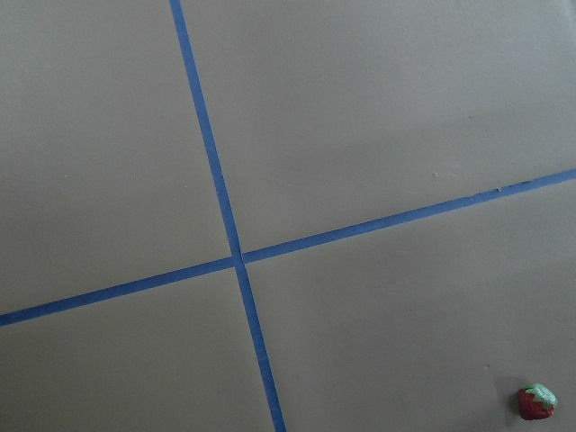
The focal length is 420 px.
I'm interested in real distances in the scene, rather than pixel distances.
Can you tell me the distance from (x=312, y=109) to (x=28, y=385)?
1.186 feet

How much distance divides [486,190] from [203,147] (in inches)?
11.11

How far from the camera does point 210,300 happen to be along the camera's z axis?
0.386 m

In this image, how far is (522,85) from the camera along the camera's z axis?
43.3 centimetres

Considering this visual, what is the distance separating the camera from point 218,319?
15.17 inches

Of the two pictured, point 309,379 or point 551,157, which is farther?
point 551,157

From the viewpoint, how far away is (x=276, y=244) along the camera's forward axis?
0.397 meters

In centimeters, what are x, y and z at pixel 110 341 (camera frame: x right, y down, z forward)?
(-16.0, 11.1, 37.6)

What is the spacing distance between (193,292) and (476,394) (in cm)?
28.5

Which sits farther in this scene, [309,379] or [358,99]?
[358,99]

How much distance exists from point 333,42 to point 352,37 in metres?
0.020

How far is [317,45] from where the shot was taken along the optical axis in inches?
16.46

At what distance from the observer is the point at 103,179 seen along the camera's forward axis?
38.8 cm

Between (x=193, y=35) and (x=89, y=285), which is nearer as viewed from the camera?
(x=89, y=285)

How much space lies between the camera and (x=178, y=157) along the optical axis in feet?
1.299

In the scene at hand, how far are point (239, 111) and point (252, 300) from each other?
181 millimetres

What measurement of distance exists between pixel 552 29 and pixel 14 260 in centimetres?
58.2

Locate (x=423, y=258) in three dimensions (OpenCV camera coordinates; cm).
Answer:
(13.1, 3.9, 40.7)

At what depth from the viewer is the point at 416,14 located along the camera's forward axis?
16.94 inches

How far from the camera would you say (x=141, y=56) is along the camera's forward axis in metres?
0.402

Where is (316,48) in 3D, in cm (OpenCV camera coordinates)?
(2.8, -17.0, 41.8)
